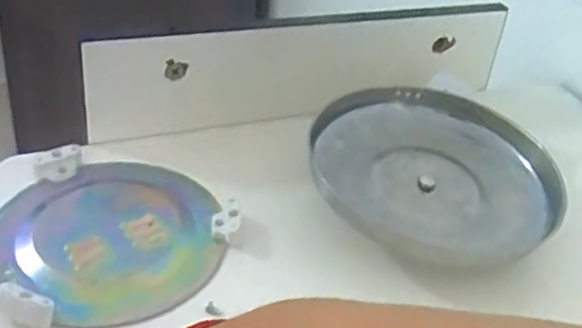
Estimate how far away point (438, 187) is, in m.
0.515
